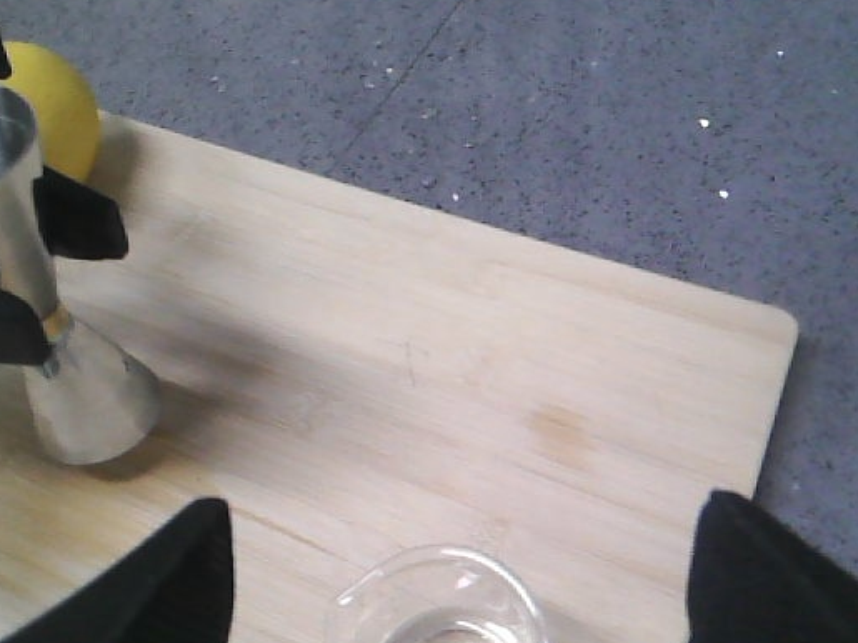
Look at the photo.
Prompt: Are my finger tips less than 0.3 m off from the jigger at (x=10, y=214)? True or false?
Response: True.

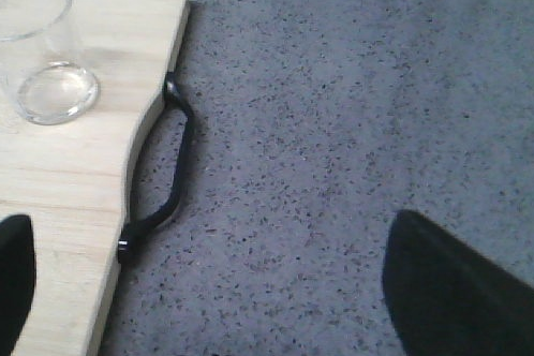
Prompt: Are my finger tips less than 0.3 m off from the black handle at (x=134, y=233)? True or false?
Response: True.

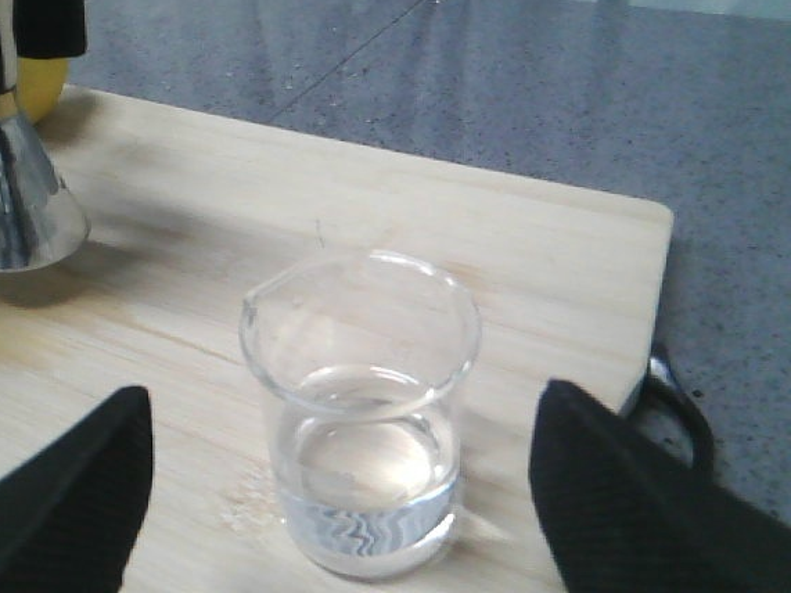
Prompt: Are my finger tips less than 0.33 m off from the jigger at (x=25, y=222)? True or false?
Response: True.

